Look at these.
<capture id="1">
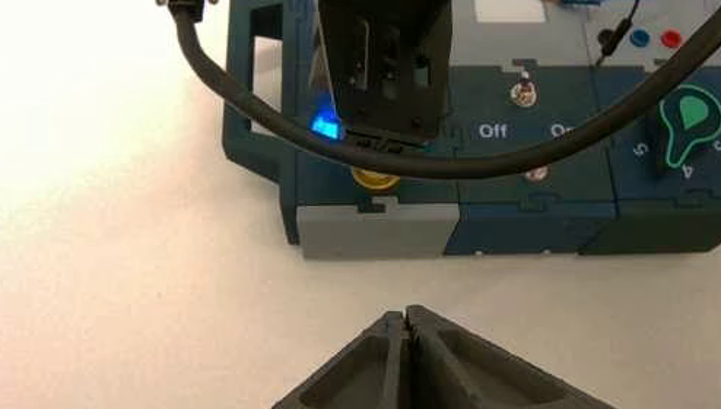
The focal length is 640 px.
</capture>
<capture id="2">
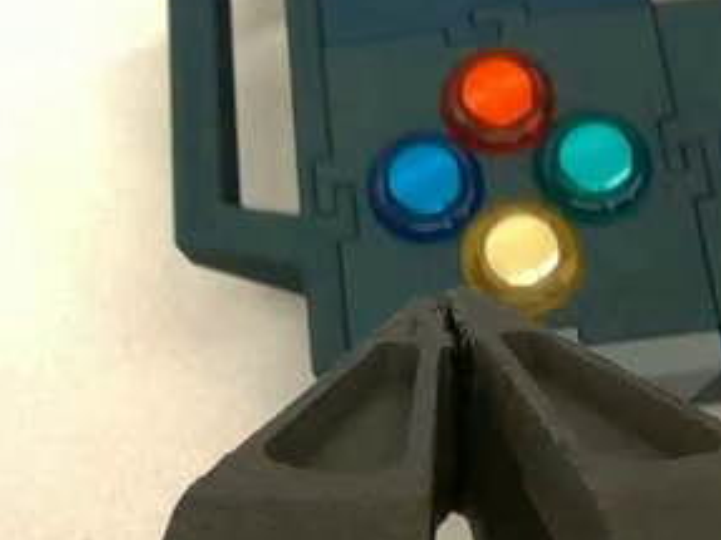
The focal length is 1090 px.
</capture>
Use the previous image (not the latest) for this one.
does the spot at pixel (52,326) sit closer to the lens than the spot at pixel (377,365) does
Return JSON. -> {"answer": false}
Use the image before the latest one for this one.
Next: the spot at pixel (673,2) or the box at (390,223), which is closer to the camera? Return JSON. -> {"answer": "box at (390,223)"}
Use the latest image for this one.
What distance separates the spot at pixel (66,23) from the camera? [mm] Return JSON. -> {"answer_mm": 434}
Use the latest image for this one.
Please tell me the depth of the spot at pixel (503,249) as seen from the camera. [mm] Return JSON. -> {"answer_mm": 293}
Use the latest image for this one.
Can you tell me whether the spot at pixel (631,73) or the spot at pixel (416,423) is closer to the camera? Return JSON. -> {"answer": "spot at pixel (416,423)"}
